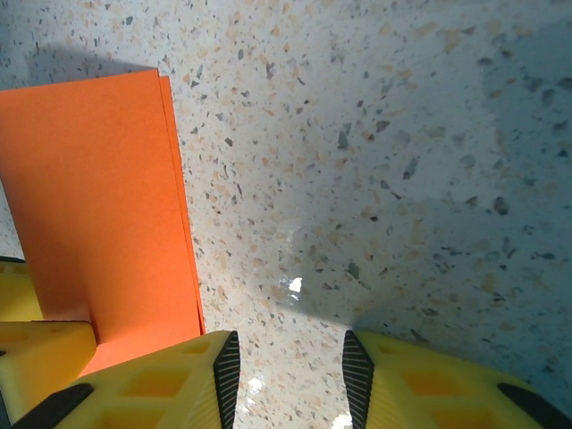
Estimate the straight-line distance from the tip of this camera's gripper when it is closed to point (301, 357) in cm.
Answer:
1.4

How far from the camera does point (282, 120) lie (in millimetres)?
86

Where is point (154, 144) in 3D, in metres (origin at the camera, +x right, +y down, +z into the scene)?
(-0.044, -0.024, 0.114)

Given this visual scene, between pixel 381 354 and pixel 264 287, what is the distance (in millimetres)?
42

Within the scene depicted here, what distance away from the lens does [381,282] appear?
0.272ft

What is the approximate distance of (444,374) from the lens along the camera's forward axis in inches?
2.66

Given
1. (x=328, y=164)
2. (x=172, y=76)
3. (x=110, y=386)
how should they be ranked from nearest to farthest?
1. (x=110, y=386)
2. (x=328, y=164)
3. (x=172, y=76)

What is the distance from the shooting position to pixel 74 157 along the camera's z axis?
0.126m

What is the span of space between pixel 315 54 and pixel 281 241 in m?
0.048

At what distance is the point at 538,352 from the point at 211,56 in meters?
0.102

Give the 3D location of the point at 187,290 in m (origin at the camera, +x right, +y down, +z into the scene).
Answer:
(-0.036, 0.026, 0.126)

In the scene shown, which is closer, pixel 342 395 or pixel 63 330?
pixel 342 395

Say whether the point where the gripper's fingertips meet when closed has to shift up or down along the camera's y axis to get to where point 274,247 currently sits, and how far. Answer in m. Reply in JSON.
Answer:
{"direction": "up", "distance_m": 0.026}

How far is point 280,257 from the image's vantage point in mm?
99

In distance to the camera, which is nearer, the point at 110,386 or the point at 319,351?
the point at 110,386

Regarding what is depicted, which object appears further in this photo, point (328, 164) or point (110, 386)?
point (328, 164)

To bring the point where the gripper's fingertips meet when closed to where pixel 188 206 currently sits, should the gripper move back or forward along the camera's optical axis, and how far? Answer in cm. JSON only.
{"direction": "forward", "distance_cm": 2.3}

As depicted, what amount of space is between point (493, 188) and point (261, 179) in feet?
0.180

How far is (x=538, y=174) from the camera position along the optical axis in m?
0.060

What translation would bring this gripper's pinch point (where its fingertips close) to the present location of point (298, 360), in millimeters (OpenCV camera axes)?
(2, 8, 12)

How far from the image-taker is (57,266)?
143 mm

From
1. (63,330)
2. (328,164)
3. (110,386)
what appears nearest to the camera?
(110,386)

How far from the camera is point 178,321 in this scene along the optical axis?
5.20 inches

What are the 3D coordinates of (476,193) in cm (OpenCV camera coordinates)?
(3.6, -0.5, 6.6)

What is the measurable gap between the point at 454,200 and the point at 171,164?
0.085 meters

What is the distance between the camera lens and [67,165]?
0.128 meters

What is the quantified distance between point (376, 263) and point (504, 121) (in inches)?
1.53
